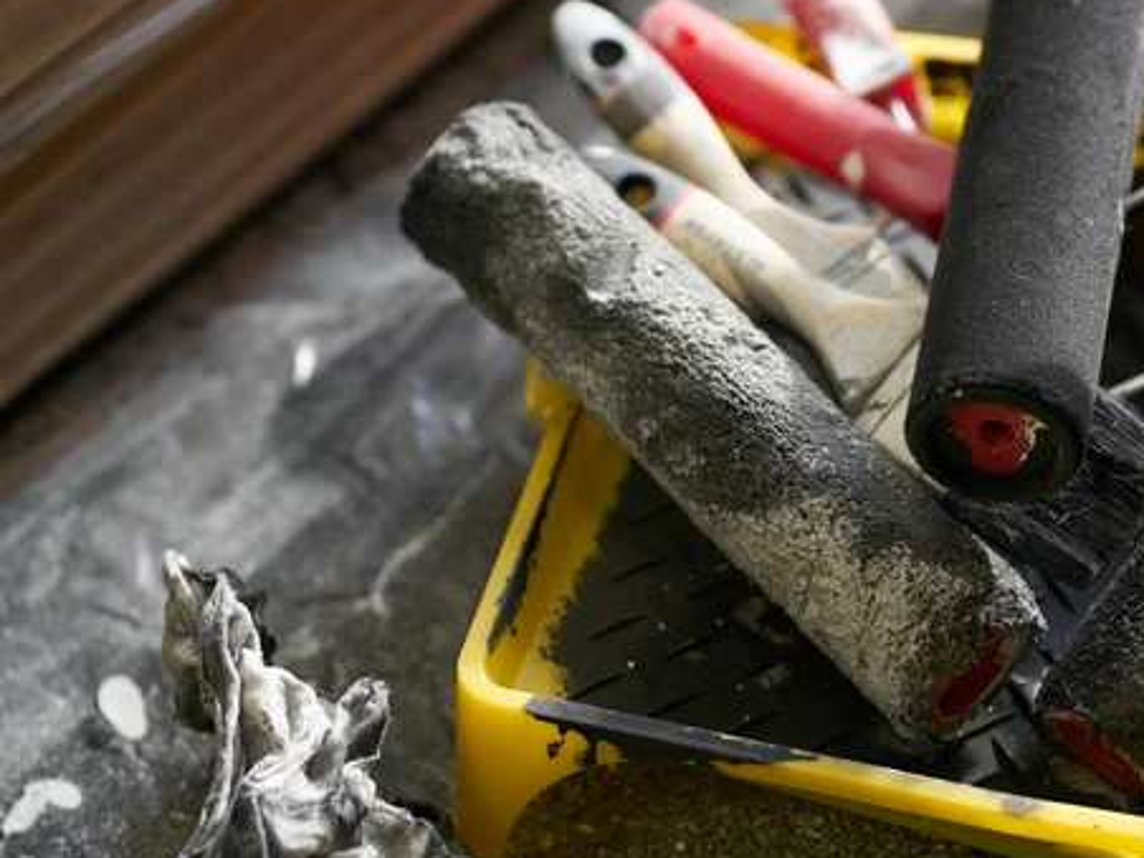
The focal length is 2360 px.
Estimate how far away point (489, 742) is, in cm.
66.0
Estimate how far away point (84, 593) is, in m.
0.765
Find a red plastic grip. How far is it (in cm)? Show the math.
Location: (803, 115)
Edges: (644, 13), (945, 203)
Apparent size = √((945 − 644)² + (203 − 13)²) = 356 px
Actual size ≈ 11.7 cm
Depth = focal length × actual size / apparent size = 2360 × 11.7 / 356 = 77.6 cm
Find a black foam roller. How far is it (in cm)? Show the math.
Location: (722, 418)
Edges: (444, 140), (995, 687)
Apparent size = √((995 − 444)² + (687 − 140)²) = 776 px
Actual size ≈ 21.7 cm
Depth = focal length × actual size / apparent size = 2360 × 21.7 / 776 = 66.0 cm
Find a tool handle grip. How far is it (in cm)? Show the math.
Location: (768, 277)
Edges: (588, 150), (894, 365)
Apparent size = √((894 − 588)² + (365 − 150)²) = 374 px
Actual size ≈ 11.3 cm
Depth = focal length × actual size / apparent size = 2360 × 11.3 / 374 = 71.3 cm
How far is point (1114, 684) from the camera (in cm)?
62.5
